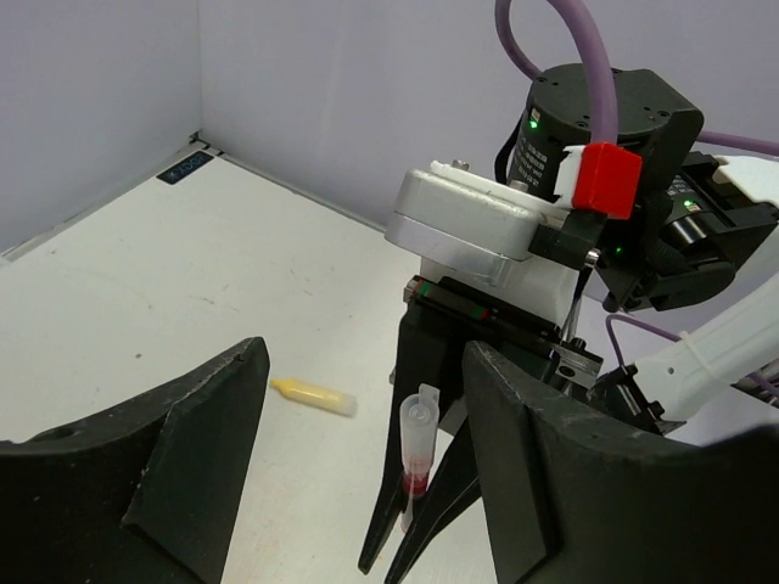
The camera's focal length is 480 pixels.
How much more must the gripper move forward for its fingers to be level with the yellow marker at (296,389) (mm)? Roughly 185 mm.
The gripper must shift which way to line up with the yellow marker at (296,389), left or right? Left.
